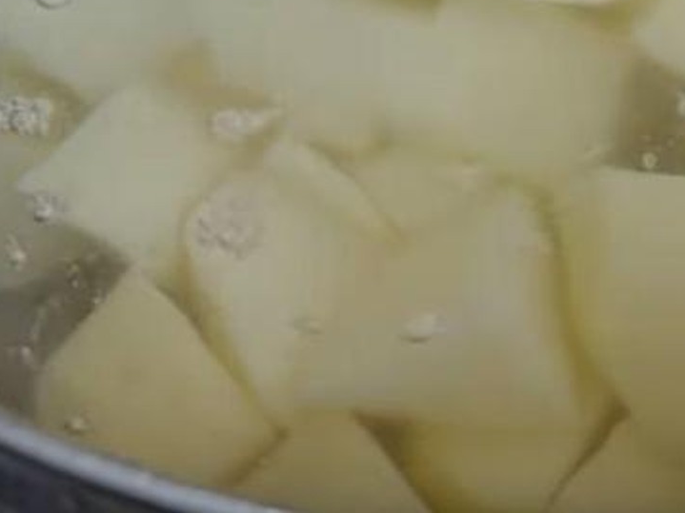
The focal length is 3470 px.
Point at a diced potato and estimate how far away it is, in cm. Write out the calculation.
Position in the image: (457, 331)
Opposite edges: (304, 377), (556, 304)
Span in the image = sqrt((556 - 304)^2 + (377 - 304)^2) = 262 px
Real span: about 3.1 cm
Distance = focal length * real span / span in the image = 3470 * 3.1 / 262 = 41.1 cm
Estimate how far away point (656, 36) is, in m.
0.448
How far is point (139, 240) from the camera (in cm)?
42.5
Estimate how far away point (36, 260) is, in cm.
42.6
